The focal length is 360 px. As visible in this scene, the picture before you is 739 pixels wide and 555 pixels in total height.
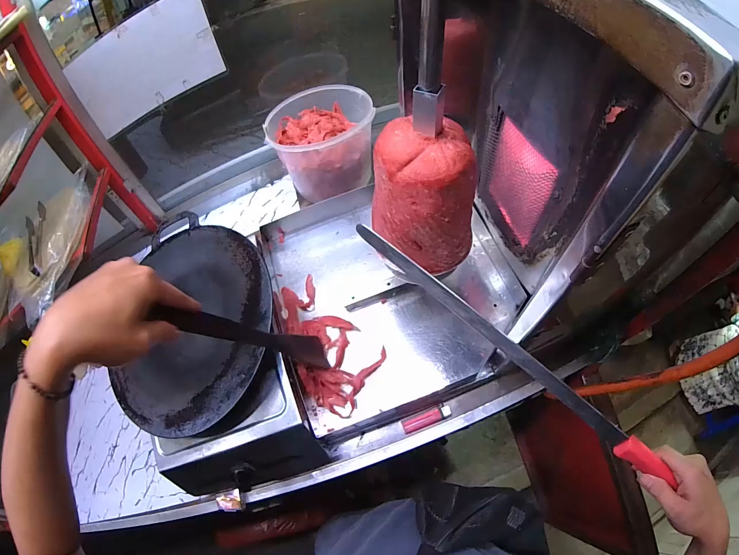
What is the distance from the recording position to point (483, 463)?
1316mm

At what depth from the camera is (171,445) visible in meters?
0.446

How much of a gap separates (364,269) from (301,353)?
0.185 meters

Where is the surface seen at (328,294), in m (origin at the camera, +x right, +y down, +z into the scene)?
(-0.070, 0.027, 0.604)

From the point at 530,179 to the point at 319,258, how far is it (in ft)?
1.288

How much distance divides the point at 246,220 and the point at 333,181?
0.225 m

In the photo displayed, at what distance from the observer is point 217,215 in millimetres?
792

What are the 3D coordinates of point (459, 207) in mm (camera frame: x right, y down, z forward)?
(91, -73, 356)

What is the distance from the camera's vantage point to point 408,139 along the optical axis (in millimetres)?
322

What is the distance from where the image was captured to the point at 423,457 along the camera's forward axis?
1.299 metres

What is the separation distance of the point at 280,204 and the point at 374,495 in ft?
3.505

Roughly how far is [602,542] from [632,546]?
0.149m

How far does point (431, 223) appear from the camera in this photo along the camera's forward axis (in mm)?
366

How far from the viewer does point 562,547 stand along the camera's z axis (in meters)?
1.044

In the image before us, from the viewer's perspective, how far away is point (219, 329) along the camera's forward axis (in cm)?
40.7

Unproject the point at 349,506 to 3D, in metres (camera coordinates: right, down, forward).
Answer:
(-0.101, 0.807, 1.083)

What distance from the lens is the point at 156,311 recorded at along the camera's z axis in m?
0.323
